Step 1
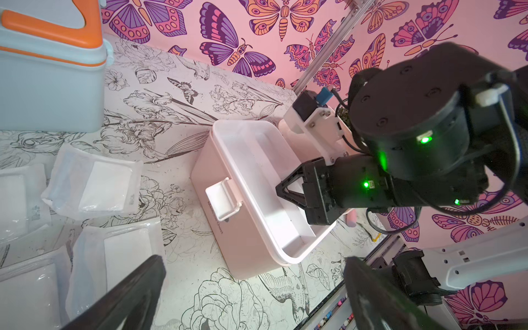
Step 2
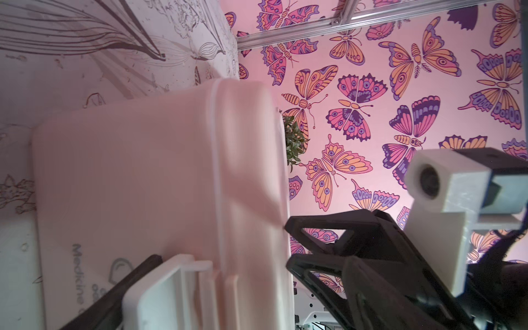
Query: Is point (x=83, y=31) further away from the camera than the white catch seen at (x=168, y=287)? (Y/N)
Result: Y.
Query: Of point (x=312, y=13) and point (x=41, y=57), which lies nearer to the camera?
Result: Point (x=41, y=57).
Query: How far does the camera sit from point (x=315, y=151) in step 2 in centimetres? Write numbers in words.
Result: Seventy-one centimetres.
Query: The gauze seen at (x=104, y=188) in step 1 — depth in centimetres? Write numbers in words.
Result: Twenty-seven centimetres.
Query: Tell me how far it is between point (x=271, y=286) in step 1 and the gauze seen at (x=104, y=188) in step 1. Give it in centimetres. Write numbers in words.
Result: Thirty-one centimetres.
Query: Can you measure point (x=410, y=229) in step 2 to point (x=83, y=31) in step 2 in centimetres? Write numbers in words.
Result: Thirty-two centimetres.
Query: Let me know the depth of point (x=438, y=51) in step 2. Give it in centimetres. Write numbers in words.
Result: Sixty-three centimetres.
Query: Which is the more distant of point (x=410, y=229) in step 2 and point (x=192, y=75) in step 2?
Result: Point (x=192, y=75) in step 2.
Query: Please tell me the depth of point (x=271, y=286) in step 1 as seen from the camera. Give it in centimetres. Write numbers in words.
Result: Thirty-three centimetres.
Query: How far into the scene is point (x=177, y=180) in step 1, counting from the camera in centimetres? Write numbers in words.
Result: Thirty-five centimetres.
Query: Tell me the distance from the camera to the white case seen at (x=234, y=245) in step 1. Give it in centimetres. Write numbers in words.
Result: Twenty-eight centimetres.
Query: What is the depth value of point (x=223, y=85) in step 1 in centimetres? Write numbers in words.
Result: Sixty-two centimetres.
